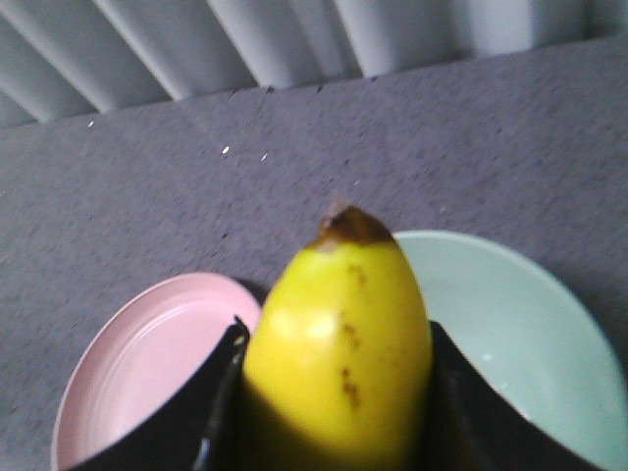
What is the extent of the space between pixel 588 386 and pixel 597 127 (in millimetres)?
234

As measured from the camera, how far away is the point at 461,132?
1.397 ft

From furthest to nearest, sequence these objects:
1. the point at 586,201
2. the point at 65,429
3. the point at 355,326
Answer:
the point at 65,429 → the point at 586,201 → the point at 355,326

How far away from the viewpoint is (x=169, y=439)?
69 millimetres

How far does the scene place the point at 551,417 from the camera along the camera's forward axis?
0.848ft

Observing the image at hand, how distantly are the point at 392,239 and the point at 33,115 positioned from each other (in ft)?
2.796

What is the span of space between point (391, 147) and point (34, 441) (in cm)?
41.8

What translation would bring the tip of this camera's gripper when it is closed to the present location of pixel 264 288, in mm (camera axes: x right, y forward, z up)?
(-47, 303, -24)

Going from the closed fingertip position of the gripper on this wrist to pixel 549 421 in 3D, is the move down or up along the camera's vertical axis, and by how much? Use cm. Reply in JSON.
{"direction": "down", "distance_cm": 7.4}

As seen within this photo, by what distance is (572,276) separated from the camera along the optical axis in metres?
0.324

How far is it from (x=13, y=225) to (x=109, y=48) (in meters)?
0.271

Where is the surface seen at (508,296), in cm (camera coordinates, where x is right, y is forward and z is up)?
(10.5, 26.7, -3.9)

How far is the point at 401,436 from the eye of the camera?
7.1cm

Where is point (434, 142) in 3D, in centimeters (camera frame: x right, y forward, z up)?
(10.5, 43.3, 7.4)

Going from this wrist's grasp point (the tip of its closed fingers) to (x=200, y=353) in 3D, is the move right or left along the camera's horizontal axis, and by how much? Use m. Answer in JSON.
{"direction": "left", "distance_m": 0.099}

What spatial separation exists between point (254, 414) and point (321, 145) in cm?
42.8

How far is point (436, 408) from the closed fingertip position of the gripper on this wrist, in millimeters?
37

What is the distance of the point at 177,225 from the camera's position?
514 mm

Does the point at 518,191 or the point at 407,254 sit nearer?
the point at 407,254

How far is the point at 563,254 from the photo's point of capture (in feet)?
1.096

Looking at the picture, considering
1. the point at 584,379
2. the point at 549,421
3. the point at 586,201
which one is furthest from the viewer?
the point at 586,201

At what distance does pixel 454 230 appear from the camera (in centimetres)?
37.7

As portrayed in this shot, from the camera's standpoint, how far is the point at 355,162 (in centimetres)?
46.0

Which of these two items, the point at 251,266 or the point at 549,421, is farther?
the point at 251,266

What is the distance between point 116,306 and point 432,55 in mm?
414

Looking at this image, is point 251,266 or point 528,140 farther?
point 251,266

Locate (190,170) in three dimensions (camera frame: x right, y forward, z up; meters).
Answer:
(-0.147, 0.557, 0.064)
